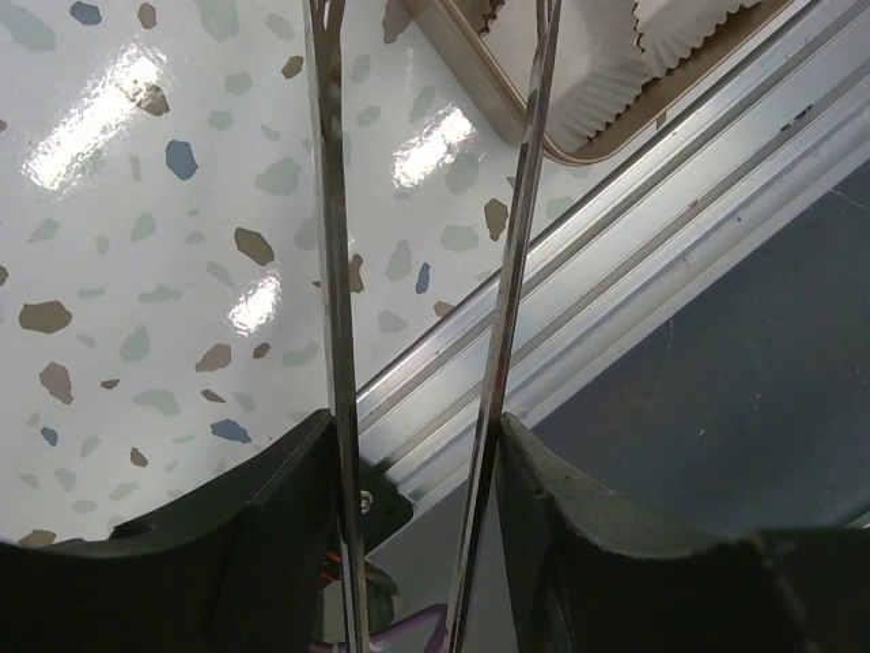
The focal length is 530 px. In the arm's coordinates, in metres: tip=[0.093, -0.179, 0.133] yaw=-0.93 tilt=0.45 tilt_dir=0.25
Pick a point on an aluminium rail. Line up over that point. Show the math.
Aluminium rail: at (612, 245)
Spot straight below the gripper: (378, 276)
Error right in the picture ≈ 0.121 m
Error up in the picture ≈ 0.011 m
Picture right, in the arm's axes = (cos(yaw), sin(yaw)) = (cos(-0.93), sin(-0.93)) = (0.598, -0.802)
Picture up, in the arm's axes = (-sin(yaw), cos(yaw)) = (0.802, 0.598)
Move = error right * picture right + error up * picture up = 0.121 * (0.598, -0.802) + 0.011 * (0.802, 0.598) = (0.081, -0.090) m
New position = tip + move = (0.093, -0.179) + (0.081, -0.090) = (0.174, -0.269) m
Length of the move = sqrt(0.081^2 + (-0.090)^2) = 0.121 m
Lined up already (within 0.02 m)? 0.121 >= 0.02, so no
